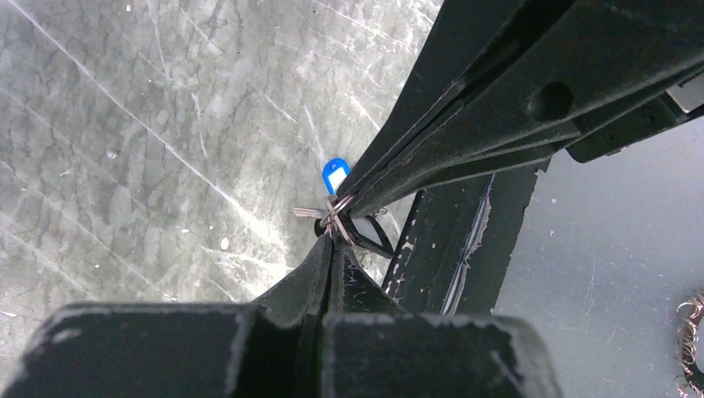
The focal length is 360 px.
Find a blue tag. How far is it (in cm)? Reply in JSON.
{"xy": [335, 170], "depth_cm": 28.1}
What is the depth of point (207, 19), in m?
0.254
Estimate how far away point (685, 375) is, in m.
0.451
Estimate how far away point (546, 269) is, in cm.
36.7
